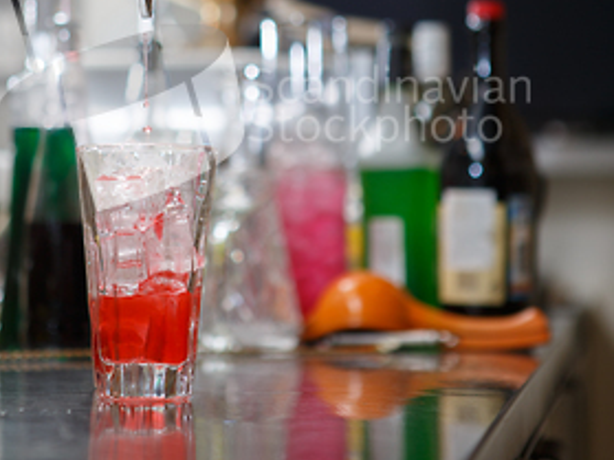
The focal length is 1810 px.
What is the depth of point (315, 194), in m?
1.567
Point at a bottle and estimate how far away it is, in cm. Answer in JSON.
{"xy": [45, 179], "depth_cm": 134.0}
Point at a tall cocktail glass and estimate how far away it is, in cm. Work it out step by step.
Position in the image: (144, 265)
Edges: (144, 401), (146, 144)
Apparent size = √((146 - 144)² + (401 - 144)²) = 257 px
Actual size ≈ 15.4 cm
Distance from the camera = focal length × actual size / apparent size = 1810 × 15.4 / 257 = 108.5 cm
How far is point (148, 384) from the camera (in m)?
1.085
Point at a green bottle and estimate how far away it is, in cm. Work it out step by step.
Position in the image: (399, 179)
Edges: (390, 25), (417, 298)
Apparent size = √((417 - 390)² + (298 - 25)²) = 274 px
Actual size ≈ 24.8 cm
Distance from the camera = focal length × actual size / apparent size = 1810 × 24.8 / 274 = 163.8 cm
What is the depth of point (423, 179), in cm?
164.2
